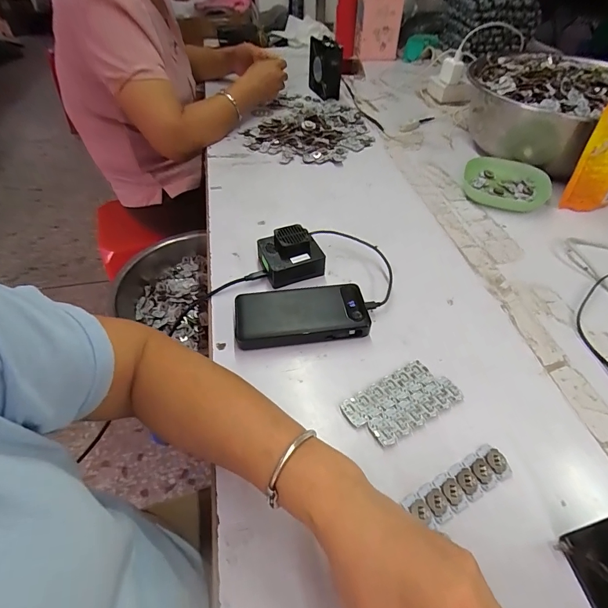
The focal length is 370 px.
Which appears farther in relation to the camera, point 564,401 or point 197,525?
point 197,525

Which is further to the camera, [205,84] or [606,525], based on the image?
[205,84]

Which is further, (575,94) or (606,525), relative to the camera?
(575,94)

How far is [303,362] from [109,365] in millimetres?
209

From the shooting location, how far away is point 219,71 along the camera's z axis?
1.023 meters

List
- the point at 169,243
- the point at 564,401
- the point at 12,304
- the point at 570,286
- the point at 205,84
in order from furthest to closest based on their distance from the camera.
the point at 205,84, the point at 169,243, the point at 570,286, the point at 564,401, the point at 12,304

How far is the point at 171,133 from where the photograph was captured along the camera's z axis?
2.564ft

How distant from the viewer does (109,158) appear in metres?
0.842

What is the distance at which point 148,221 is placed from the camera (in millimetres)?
960

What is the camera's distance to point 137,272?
92.3cm

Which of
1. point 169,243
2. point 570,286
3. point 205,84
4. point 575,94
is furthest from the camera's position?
point 205,84

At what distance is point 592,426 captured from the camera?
38.0cm

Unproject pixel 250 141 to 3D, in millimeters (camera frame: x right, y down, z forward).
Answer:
(-113, -348, 793)

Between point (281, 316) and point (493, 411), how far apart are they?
0.814ft

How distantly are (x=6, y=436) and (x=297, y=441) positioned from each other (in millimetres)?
174

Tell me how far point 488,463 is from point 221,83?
3.678 feet

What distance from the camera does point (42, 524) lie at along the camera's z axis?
0.627 ft

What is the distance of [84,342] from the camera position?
0.842 ft

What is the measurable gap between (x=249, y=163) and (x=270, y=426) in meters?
0.598

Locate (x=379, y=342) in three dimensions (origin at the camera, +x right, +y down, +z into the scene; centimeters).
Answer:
(8.9, 4.5, 43.9)

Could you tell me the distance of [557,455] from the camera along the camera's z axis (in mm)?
357

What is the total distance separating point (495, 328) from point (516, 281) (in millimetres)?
105

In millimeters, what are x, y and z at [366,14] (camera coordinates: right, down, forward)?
(209, -971, 1243)
